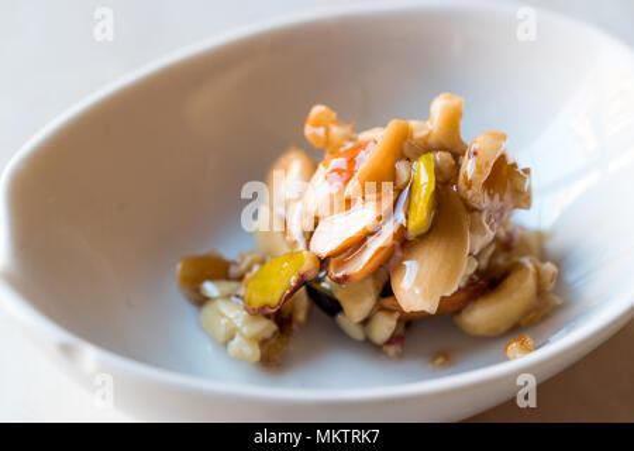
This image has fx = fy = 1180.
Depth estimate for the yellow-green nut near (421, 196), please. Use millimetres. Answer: 203
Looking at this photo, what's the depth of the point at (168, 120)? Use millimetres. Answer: 243
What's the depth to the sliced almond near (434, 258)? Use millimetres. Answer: 204
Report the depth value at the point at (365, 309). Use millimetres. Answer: 216
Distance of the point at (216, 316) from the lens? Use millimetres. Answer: 224
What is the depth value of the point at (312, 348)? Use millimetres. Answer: 227
